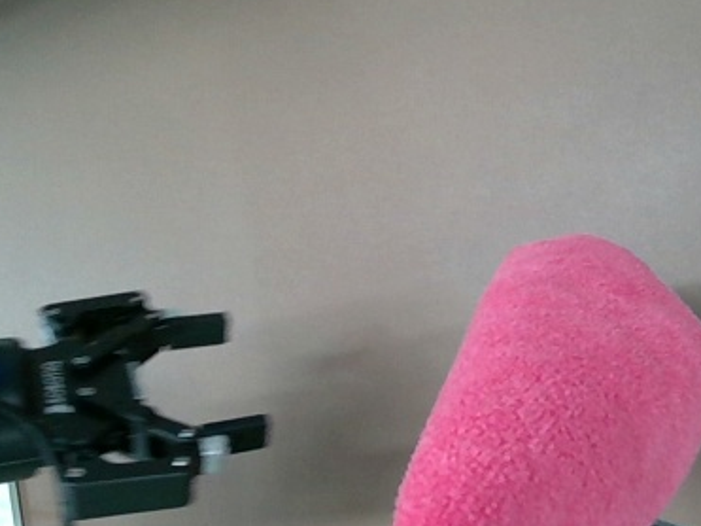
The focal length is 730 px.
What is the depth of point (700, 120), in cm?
49.0
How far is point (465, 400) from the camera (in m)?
0.171
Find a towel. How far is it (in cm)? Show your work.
Location: (567, 419)
Opposite edges: (439, 397), (671, 499)
Apparent size = √((671 − 439)² + (499 − 397)²) = 253 px
True size ≈ 6.1 cm
Depth = focal length × true size ÷ apparent size = 730 × 6.1 ÷ 253 = 17.6 cm
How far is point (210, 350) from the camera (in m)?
0.661
